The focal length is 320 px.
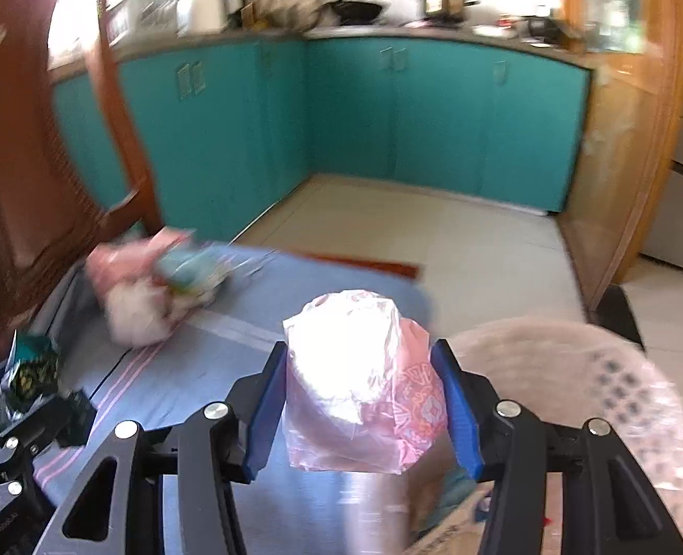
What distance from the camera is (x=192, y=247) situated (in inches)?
13.68

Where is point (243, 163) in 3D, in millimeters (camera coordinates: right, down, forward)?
(-371, -420, 1109)

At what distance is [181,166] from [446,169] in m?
1.12

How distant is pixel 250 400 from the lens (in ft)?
0.27

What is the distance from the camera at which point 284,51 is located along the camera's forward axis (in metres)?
1.09

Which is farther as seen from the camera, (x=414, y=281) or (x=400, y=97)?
(x=400, y=97)

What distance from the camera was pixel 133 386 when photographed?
0.26 m

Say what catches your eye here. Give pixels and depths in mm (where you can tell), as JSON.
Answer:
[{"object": "lined basket", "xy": [630, 398]}, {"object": "pink plastic bag", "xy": [363, 383], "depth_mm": 100}]

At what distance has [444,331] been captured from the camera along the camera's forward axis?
859 mm

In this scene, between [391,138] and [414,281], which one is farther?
[391,138]

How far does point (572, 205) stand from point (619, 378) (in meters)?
1.26

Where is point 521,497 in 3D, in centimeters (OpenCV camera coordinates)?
(3.4, 4.4, 4.5)

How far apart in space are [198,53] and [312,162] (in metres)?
0.93

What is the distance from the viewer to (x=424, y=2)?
1.07 m

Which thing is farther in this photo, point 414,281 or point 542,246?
point 542,246

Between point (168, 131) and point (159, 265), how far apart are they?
2.115ft

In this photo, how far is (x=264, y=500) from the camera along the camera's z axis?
17.9cm

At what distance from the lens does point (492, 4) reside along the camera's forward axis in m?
1.10
